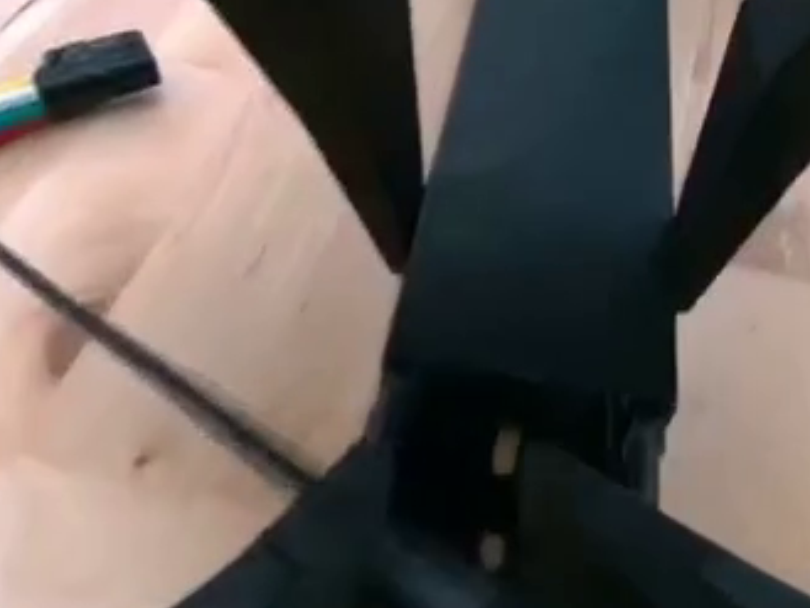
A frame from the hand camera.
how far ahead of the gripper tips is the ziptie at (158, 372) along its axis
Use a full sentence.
Counting only the direction the gripper points, the ziptie at (158, 372) is ahead of the jaw tips by 3.2 inches.
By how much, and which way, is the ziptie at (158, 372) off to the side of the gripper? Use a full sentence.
Laterally, the ziptie at (158, 372) lies away from the gripper tips by 2.6 inches to the left.
